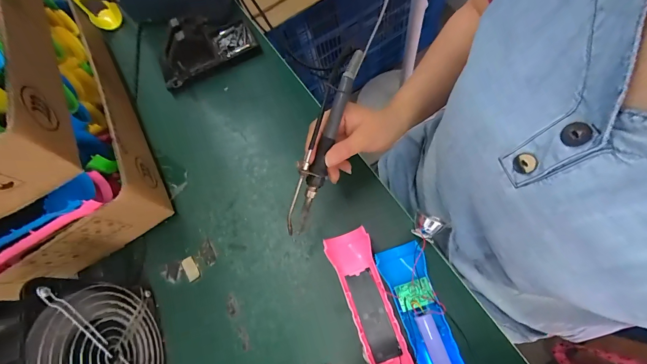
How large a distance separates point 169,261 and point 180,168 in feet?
0.428

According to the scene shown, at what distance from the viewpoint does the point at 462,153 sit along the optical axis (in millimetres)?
247

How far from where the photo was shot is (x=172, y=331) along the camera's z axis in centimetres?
34.3

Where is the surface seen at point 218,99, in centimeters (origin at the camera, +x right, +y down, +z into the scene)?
(-16.4, -12.8, 45.8)

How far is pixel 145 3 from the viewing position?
18.64 inches

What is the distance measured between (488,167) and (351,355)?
0.238 meters

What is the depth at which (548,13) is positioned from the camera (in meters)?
0.187

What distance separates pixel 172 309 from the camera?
13.89 inches

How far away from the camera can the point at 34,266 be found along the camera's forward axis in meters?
0.313

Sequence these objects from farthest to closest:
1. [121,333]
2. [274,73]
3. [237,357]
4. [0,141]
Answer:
[274,73] → [237,357] → [121,333] → [0,141]

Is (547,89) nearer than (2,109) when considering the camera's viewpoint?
Yes

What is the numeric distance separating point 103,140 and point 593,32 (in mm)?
471

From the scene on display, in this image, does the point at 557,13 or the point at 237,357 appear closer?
the point at 557,13

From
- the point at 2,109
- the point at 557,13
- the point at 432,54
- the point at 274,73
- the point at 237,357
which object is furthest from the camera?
the point at 274,73

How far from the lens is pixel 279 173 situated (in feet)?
1.330

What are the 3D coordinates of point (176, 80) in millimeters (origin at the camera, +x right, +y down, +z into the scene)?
(-230, -158, 459)

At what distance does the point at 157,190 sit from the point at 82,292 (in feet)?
0.454

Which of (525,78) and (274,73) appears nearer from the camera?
(525,78)

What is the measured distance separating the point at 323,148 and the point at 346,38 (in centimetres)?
86.0

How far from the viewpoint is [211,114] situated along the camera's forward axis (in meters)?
0.454

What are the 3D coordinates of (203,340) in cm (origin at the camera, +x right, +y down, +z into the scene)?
(-13.7, 18.2, 33.6)

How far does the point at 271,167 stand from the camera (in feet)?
1.341

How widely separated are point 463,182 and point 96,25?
650 millimetres
